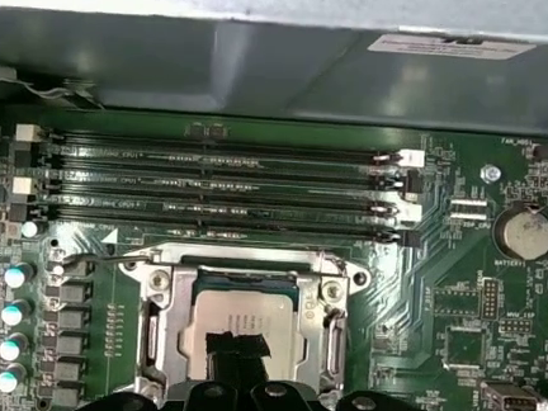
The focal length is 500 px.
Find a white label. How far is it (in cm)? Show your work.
Position in the image: (430, 47)
Edge pixels: (376, 41), (524, 51)
Apparent size = √((524 − 376)² + (51 − 41)²) = 148 px
Actual size ≈ 3.0 cm
Distance = focal length × actual size ÷ apparent size = 500 × 3.0 ÷ 148 = 10.1 cm
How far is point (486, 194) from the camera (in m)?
0.207
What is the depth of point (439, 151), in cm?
20.8
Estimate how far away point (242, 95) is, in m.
0.170
